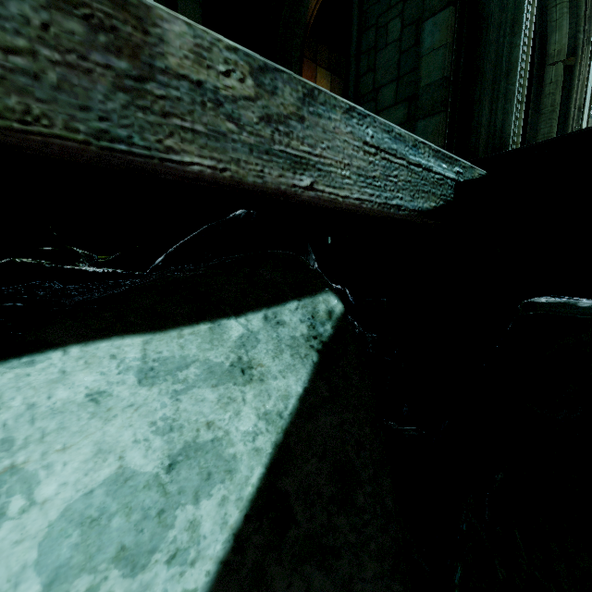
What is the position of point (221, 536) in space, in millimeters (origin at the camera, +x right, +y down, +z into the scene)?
(-263, 851, 1045)

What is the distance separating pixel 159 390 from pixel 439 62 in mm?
4694

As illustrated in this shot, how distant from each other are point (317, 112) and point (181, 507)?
1.92 meters

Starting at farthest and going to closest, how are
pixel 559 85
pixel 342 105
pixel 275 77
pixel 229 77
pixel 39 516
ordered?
pixel 559 85, pixel 342 105, pixel 275 77, pixel 229 77, pixel 39 516

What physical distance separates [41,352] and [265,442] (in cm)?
100

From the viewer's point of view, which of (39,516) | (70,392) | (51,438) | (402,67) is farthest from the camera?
(402,67)

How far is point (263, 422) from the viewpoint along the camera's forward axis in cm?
136

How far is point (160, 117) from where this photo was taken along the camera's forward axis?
1.16 metres

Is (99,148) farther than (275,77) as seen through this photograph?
No

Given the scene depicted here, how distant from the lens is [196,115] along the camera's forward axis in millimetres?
1240

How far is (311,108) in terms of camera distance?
5.21 ft

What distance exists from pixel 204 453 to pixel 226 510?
8.4 inches

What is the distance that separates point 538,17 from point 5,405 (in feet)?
33.3

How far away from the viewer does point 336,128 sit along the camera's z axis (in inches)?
67.3

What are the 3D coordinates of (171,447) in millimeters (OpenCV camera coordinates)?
(-486, 591, 1156)

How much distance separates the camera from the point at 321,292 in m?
2.02

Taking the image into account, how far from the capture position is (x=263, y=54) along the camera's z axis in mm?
6832

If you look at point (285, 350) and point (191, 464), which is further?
point (285, 350)

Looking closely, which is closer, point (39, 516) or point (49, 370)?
point (39, 516)

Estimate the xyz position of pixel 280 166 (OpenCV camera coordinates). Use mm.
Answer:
(-78, -665, 1515)

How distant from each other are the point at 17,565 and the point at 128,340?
78 centimetres

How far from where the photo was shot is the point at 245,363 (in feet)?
5.02

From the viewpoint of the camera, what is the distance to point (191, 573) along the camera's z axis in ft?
3.14
